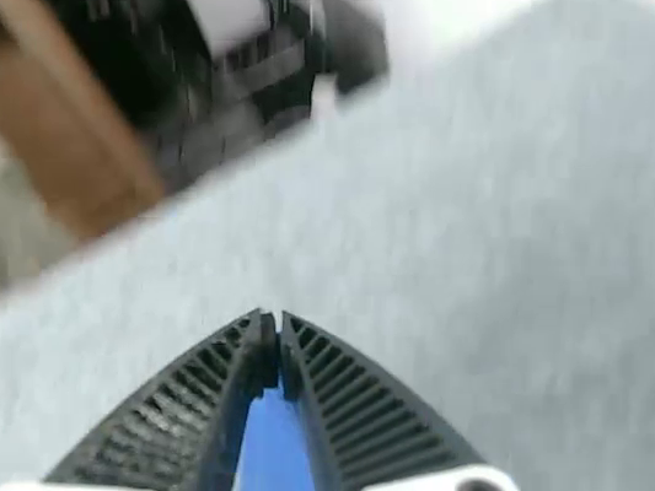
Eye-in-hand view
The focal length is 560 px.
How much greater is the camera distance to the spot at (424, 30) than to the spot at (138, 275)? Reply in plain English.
About 29.3 cm further away.

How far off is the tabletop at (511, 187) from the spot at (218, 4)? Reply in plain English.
Just about 98.4 cm.

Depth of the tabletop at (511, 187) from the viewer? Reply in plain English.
It's about 39.7 cm away.

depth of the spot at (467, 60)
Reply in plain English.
Roughly 47.0 cm.

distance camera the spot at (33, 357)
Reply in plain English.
47.4 cm from the camera.

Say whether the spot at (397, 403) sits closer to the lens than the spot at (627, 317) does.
Yes

